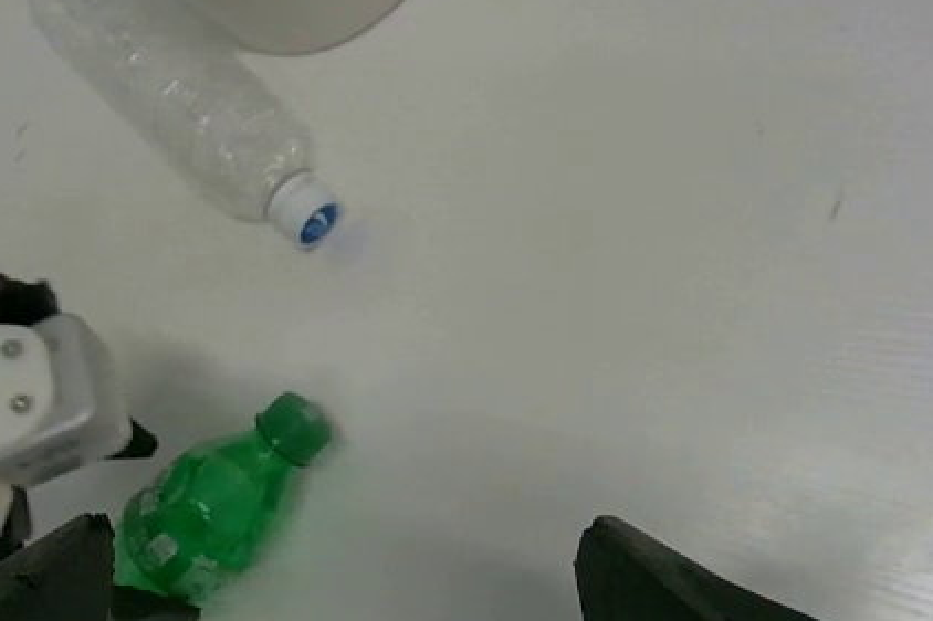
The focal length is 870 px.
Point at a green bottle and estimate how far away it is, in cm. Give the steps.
Position in the image: (204, 518)
Opposite edges: (183, 456), (264, 547)
Size in the image = sqrt((264 - 183)**2 + (547 - 456)**2) = 122 px
True size ~ 5.6 cm
Distance = focal length * true size / size in the image = 870 * 5.6 / 122 = 39.9 cm
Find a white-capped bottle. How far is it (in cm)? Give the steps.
Position in the image: (135, 43)
Opposite edges: (146, 137), (232, 49)
Size in the image = sqrt((232 - 146)**2 + (137 - 49)**2) = 123 px
True size ~ 6.8 cm
Distance = focal length * true size / size in the image = 870 * 6.8 / 123 = 48.1 cm
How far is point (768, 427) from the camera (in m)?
0.33
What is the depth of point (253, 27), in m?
0.44
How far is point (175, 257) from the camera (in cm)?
47.9
